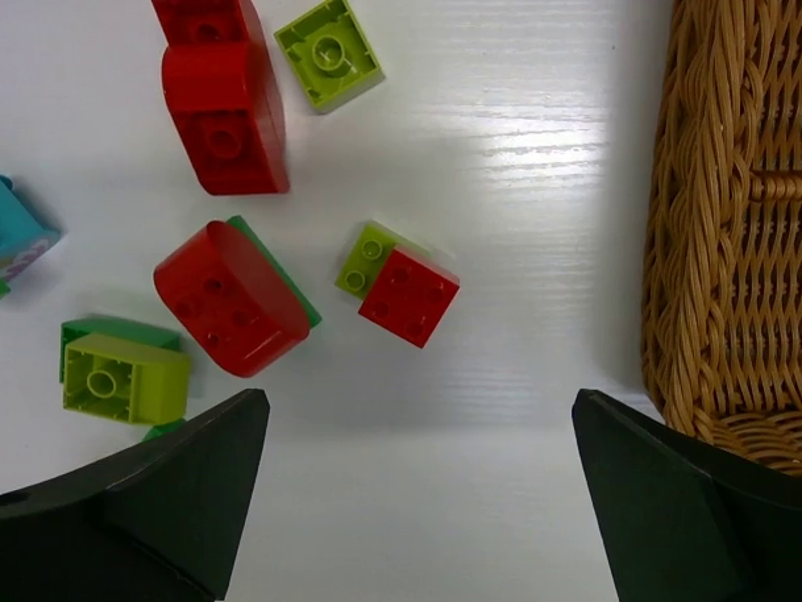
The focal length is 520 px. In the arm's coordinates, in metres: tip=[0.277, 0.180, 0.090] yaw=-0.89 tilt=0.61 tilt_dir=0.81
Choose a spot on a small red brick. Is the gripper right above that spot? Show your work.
Small red brick: at (410, 298)
Spot straight below the gripper: (434, 333)
Offset right in the image ≈ -0.010 m
Offset up in the image ≈ 0.015 m
Image right, in the arm's axes = (cos(yaw), sin(yaw)) = (cos(-0.89), sin(-0.89)) = (0.629, -0.777)
Image up, in the arm's axes = (-sin(yaw), cos(yaw)) = (0.777, 0.629)
Move = offset right * image right + offset up * image up = -0.010 * (0.629, -0.777) + 0.015 * (0.777, 0.629) = (0.005, 0.017) m
New position = tip + move = (0.277, 0.180) + (0.005, 0.017) = (0.282, 0.197) m
Length of the move = sqrt(0.005^2 + 0.017^2) = 0.018 m
Lined up (within 0.02 m)? 0.018 < 0.02, so yes
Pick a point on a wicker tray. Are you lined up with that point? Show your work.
Wicker tray: at (695, 264)
Spot straight below the gripper: (434, 333)
Offset right in the image ≈ 0.093 m
Offset up in the image ≈ 0.033 m
Image right, in the arm's axes = (cos(yaw), sin(yaw)) = (cos(-0.89), sin(-0.89)) = (0.629, -0.777)
Image up, in the arm's axes = (-sin(yaw), cos(yaw)) = (0.777, 0.629)
Move = offset right * image right + offset up * image up = 0.093 * (0.629, -0.777) + 0.033 * (0.777, 0.629) = (0.084, -0.052) m
New position = tip + move = (0.277, 0.180) + (0.084, -0.052) = (0.361, 0.128) m
Length of the move = sqrt(0.084^2 + (-0.052)^2) = 0.099 m
Lined up (within 0.02 m)? 0.099 >= 0.02, so no
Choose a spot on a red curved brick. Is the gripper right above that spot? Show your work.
Red curved brick: at (229, 297)
Spot straight below the gripper: (434, 333)
Offset right in the image ≈ -0.081 m
Offset up in the image ≈ 0.016 m
Image right, in the arm's axes = (cos(yaw), sin(yaw)) = (cos(-0.89), sin(-0.89)) = (0.629, -0.777)
Image up, in the arm's axes = (-sin(yaw), cos(yaw)) = (0.777, 0.629)
Move = offset right * image right + offset up * image up = -0.081 * (0.629, -0.777) + 0.016 * (0.777, 0.629) = (-0.039, 0.073) m
New position = tip + move = (0.277, 0.180) + (-0.039, 0.073) = (0.238, 0.253) m
Length of the move = sqrt((-0.039)^2 + 0.073^2) = 0.083 m
Lined up (within 0.02 m)? 0.083 >= 0.02, so no
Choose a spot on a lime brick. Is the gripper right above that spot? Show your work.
Lime brick: at (366, 260)
Spot straight below the gripper: (434, 333)
Offset right in the image ≈ -0.031 m
Offset up in the image ≈ 0.027 m
Image right, in the arm's axes = (cos(yaw), sin(yaw)) = (cos(-0.89), sin(-0.89)) = (0.629, -0.777)
Image up, in the arm's axes = (-sin(yaw), cos(yaw)) = (0.777, 0.629)
Move = offset right * image right + offset up * image up = -0.031 * (0.629, -0.777) + 0.027 * (0.777, 0.629) = (0.001, 0.041) m
New position = tip + move = (0.277, 0.180) + (0.001, 0.041) = (0.278, 0.221) m
Length of the move = sqrt(0.001^2 + 0.041^2) = 0.041 m
Lined up (within 0.02 m)? 0.041 >= 0.02, so no
